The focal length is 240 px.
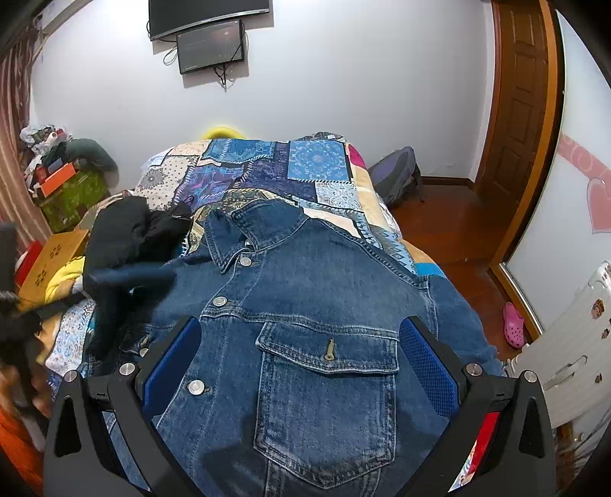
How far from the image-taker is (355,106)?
4.211ft

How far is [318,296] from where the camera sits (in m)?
0.269

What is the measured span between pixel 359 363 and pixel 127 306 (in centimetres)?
32.0

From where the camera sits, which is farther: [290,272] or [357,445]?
[290,272]

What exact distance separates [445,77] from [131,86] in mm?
2160

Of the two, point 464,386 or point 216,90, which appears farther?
point 216,90

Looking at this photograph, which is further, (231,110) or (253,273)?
(231,110)

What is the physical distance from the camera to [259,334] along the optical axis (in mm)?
206

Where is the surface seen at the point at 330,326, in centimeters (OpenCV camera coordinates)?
(3.2, 7.1, 22.1)

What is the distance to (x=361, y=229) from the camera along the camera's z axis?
38.9 centimetres

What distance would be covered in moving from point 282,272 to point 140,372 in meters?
0.254

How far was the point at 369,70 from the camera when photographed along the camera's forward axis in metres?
1.103

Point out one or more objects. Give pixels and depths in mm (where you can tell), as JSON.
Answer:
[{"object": "white cabinet", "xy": [565, 367]}, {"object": "patchwork quilt", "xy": [267, 168], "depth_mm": 674}, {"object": "black garment", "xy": [130, 233], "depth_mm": 399}, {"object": "blue denim jacket", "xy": [306, 291], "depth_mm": 277}, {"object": "backpack", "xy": [397, 176], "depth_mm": 1322}]

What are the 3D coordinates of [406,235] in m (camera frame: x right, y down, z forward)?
(0.619, -0.104, 1.238)

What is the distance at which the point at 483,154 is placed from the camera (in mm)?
1446

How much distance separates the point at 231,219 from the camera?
1.122ft

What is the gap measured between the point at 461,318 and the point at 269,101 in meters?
1.461

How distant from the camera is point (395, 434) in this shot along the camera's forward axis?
0.443 feet
